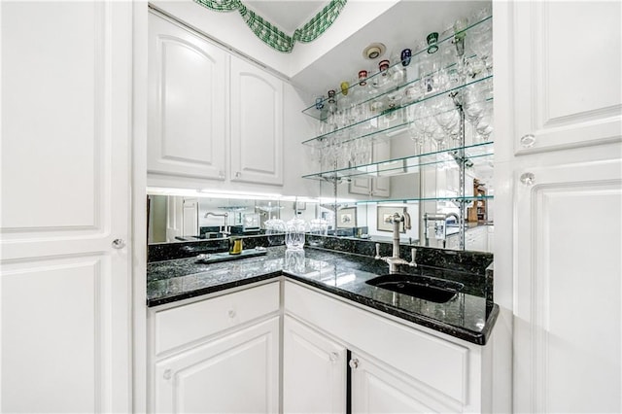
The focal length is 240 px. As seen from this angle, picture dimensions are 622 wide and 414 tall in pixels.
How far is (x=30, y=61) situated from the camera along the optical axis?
0.66 meters

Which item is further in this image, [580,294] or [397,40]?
[397,40]

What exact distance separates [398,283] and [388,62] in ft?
4.26

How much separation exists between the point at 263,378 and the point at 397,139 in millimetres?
1569

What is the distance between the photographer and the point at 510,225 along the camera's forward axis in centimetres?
74

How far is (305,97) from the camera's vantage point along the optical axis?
1918 millimetres

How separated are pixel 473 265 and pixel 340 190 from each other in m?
1.00

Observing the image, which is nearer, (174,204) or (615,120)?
(615,120)

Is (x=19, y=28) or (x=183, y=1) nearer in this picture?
(x=19, y=28)

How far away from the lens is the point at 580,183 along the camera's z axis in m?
0.62

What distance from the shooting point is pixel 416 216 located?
1.40m

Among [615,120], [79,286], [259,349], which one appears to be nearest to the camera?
[615,120]

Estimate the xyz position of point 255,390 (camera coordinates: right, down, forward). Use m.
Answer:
(-0.27, 0.87, 1.13)

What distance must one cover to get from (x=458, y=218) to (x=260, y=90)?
1436 mm

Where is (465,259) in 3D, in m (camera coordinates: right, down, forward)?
(0.75, 0.26, 1.15)

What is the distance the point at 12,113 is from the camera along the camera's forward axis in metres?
0.64

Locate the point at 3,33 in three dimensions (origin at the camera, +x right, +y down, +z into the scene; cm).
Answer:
(-83, -47, 63)

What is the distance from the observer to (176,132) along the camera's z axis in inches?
49.4

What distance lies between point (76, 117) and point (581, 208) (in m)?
1.47

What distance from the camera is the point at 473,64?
3.60 ft

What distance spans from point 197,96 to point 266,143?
49 centimetres

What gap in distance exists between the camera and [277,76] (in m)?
1.71

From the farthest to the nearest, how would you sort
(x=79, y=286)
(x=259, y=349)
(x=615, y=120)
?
1. (x=259, y=349)
2. (x=79, y=286)
3. (x=615, y=120)
